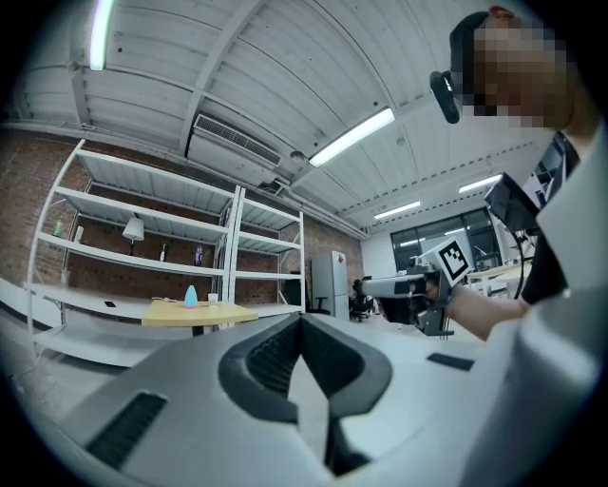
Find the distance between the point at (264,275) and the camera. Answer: 5.0 ft
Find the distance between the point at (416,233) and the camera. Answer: 13.8 ft
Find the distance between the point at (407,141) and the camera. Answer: 5.7 ft
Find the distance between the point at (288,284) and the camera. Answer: 7.7 ft
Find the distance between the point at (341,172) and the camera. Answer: 8.3 ft
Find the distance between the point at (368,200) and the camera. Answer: 11.3 ft
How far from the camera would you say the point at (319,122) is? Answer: 5.2 ft
